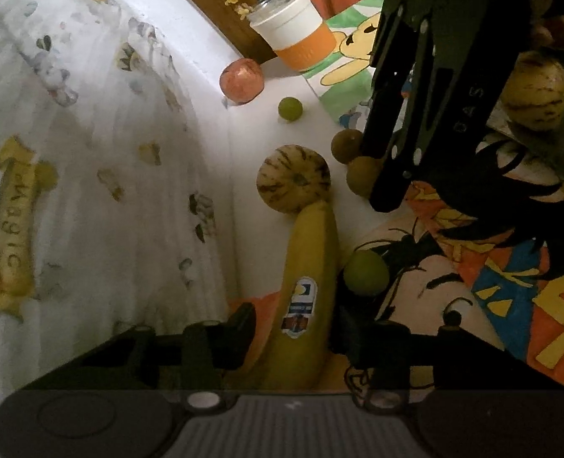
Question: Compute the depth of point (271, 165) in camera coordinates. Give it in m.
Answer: about 0.212 meters

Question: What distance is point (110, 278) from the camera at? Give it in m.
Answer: about 0.109 meters

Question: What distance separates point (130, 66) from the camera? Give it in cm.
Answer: about 18.7 centimeters

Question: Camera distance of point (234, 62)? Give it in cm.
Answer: about 40.3 centimeters

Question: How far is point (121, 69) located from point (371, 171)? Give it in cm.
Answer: about 19.2 centimeters

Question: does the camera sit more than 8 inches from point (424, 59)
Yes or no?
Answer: no

